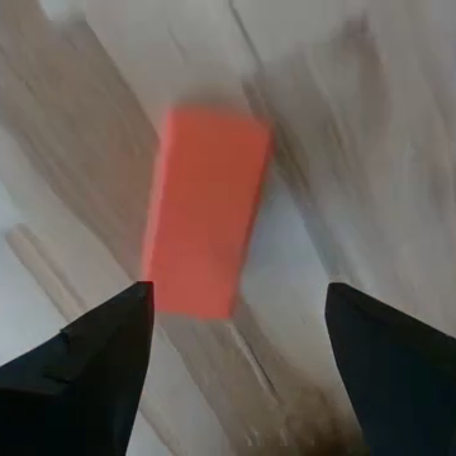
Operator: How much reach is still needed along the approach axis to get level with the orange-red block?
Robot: 2.2 cm
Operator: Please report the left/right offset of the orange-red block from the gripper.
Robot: 1.3 cm left
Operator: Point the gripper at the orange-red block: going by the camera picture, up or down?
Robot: up
